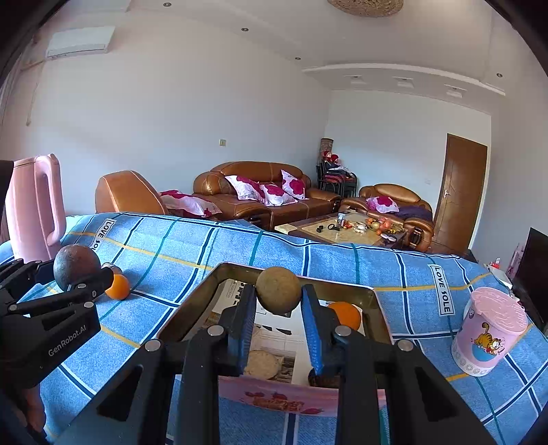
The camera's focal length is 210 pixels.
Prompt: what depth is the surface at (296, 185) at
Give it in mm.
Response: ~3094 millimetres

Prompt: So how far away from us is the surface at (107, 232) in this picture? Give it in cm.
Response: ~31.7 centimetres

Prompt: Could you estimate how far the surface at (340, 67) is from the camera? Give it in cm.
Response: ~266.5 centimetres

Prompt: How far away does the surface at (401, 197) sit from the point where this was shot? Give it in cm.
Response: ~310.7 centimetres

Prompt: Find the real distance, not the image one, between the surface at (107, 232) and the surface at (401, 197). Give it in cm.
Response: ~378.2 centimetres

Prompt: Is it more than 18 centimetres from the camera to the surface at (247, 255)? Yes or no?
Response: yes

